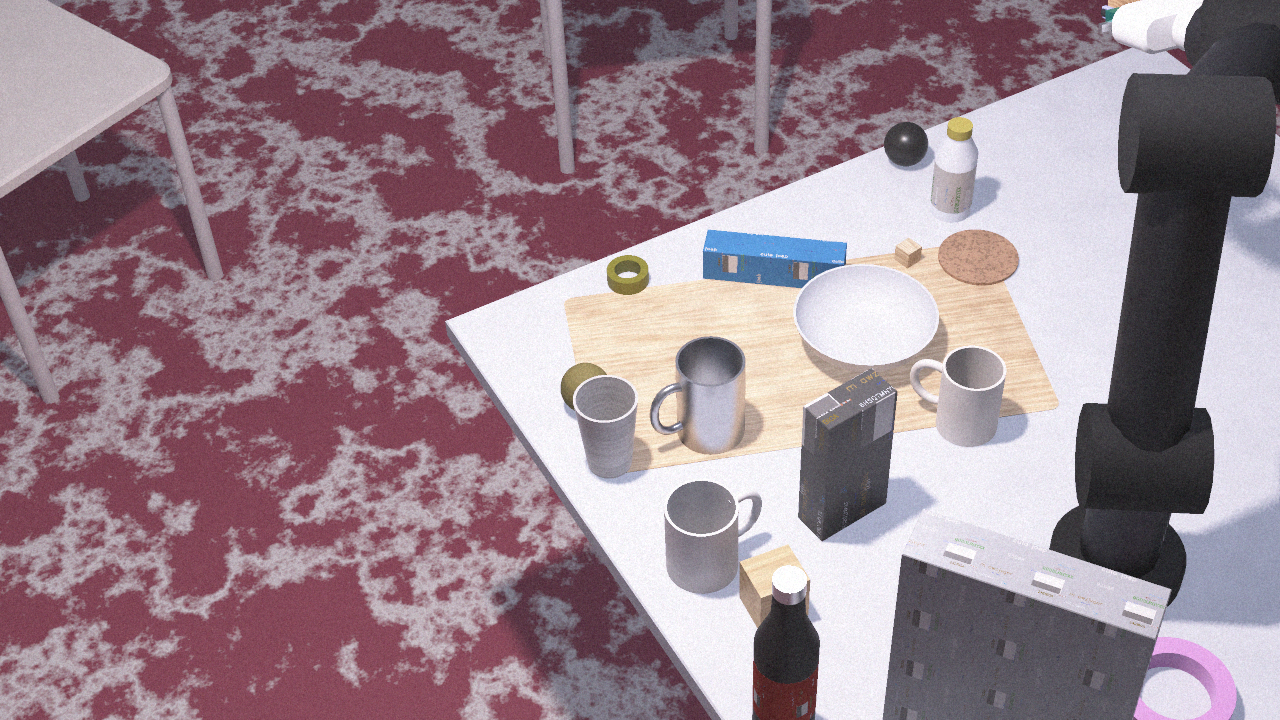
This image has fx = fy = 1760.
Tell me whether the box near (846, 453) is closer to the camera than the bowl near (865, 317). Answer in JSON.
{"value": true}

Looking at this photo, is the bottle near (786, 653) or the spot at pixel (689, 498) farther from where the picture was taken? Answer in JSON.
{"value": "spot at pixel (689, 498)"}

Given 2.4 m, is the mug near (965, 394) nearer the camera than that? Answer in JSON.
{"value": true}

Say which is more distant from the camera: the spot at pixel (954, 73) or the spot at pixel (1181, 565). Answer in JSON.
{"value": "spot at pixel (954, 73)"}

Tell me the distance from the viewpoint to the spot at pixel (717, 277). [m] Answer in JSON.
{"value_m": 2.13}

